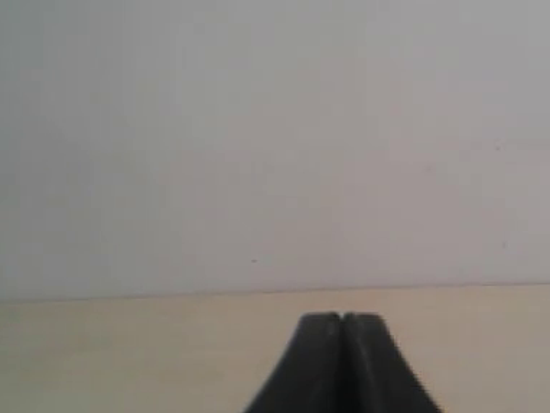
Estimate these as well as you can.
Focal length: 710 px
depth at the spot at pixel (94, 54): 651mm
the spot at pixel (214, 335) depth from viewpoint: 651mm
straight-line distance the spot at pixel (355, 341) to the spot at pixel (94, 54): 595mm
